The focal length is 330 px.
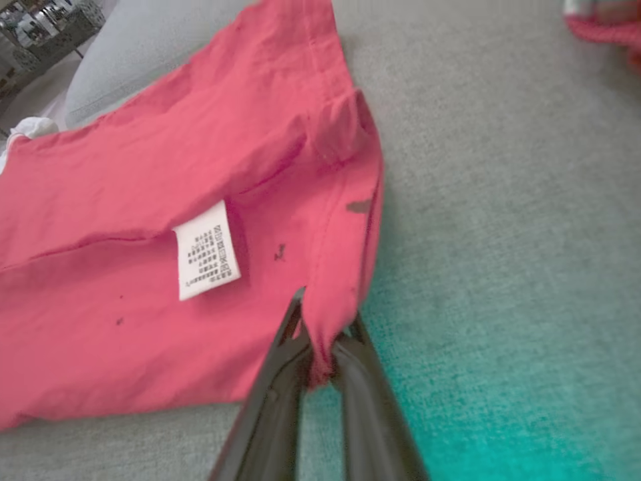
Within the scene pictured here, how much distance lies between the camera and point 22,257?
175 millimetres

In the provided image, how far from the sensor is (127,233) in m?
0.144

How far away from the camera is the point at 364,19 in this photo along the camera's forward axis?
20.5cm

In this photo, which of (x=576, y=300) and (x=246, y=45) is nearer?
(x=576, y=300)

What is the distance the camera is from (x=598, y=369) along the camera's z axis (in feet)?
0.260

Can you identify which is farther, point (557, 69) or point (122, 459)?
point (557, 69)

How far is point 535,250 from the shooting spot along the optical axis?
9.7 centimetres

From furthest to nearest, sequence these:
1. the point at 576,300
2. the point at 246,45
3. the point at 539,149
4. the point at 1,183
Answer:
1. the point at 1,183
2. the point at 246,45
3. the point at 539,149
4. the point at 576,300

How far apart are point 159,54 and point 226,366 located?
492mm

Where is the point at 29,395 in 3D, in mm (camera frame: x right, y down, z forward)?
(-114, 61, 123)

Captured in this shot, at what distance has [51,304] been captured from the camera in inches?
5.84

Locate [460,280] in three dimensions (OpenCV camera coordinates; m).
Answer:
(0.042, 0.012, 0.100)

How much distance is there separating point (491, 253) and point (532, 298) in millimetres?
17

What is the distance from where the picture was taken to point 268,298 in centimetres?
11.1

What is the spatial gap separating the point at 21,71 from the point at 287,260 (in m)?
3.244

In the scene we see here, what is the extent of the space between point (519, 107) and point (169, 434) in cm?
17.0

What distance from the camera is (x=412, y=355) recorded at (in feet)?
0.311
